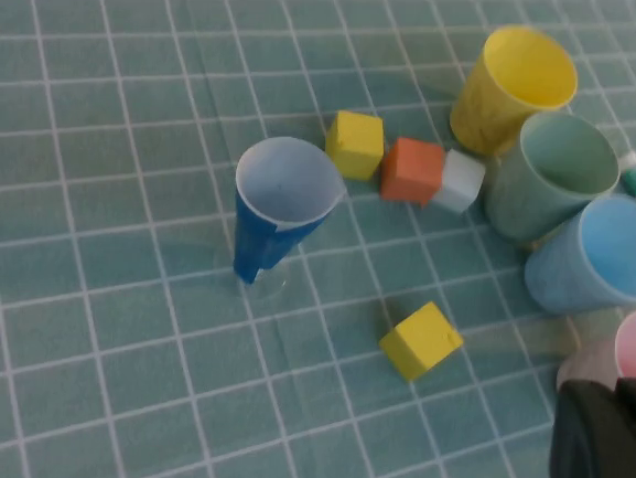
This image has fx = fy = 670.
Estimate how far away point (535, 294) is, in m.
0.515
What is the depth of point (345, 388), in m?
0.448
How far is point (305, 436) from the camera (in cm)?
42.7
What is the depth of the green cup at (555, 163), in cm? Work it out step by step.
True size ≈ 9.9 cm
Edges: (486, 209), (601, 133)
Size in pixels = √((601 − 486)² + (209 − 133)²) = 138 px
Depth = focal length × true size ÷ size in pixels = 670 × 9.9 ÷ 138 = 48.1 cm
